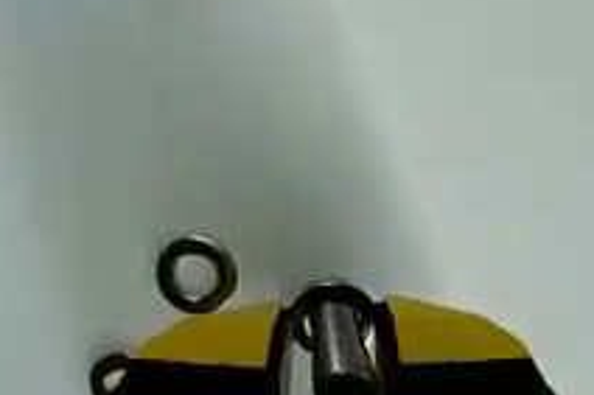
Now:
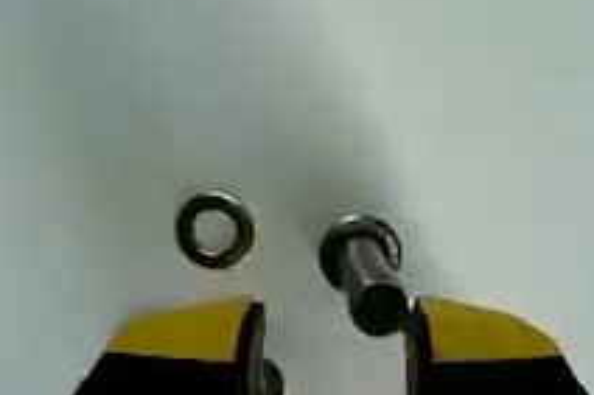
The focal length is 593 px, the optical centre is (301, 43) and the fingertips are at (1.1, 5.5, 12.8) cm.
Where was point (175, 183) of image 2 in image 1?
[159, 224]
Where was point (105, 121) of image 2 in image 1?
[95, 152]
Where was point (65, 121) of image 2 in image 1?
[55, 148]
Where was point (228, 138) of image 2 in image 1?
[222, 179]
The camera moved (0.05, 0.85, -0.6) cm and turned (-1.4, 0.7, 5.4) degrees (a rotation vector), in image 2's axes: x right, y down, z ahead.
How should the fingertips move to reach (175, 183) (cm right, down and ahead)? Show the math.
Same point in image 1: (159, 224)
Lens distortion: too large to triangulate
Depth by eye: about 14.7 cm
Right of the camera: about -3.2 cm
Down from the camera: about 3.6 cm
Offset = (right, down, depth) - fingertips = (-3.2, 3.6, 14.7) - (1.1, 5.5, 12.8) = (-4.3, -1.9, 1.9) cm
Between the fingers? no
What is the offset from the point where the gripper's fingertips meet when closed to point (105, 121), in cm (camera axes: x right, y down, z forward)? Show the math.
Same point in image 1: (95, 152)
Lens distortion: too large to triangulate
Depth by eye: about 15.0 cm
Right of the camera: about -5.2 cm
Down from the camera: about 2.1 cm
Offset = (right, down, depth) - fingertips = (-5.2, 2.1, 15.0) - (1.1, 5.5, 12.8) = (-6.3, -3.4, 2.2) cm
Between the fingers? no
